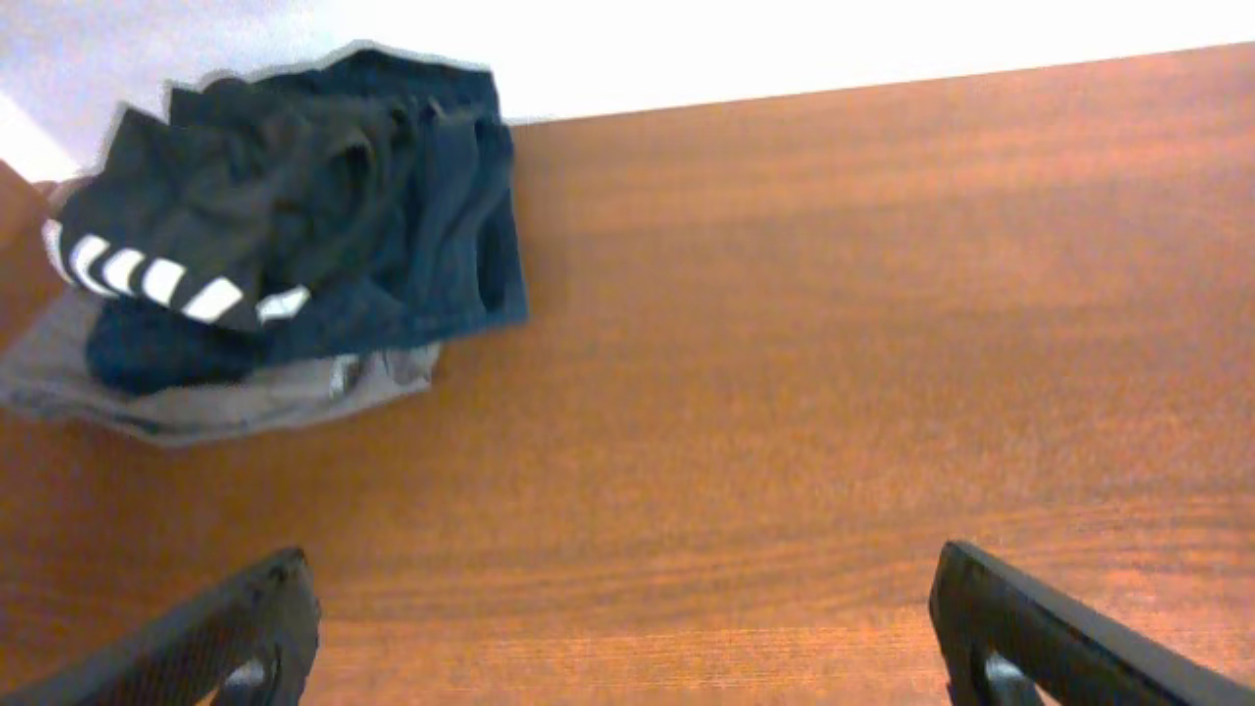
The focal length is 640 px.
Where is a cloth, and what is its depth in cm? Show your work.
Pixel: (381, 271)
Opposite edges: (62, 270), (510, 172)
Span in the image = √((510 − 62)² + (270 − 172)²) = 459 px
Real span ≈ 26.8 cm
Depth = focal length × real span / span in the image = 640 × 26.8 / 459 = 37.4 cm
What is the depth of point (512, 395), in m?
0.395
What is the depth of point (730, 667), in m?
0.295
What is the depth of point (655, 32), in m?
0.501
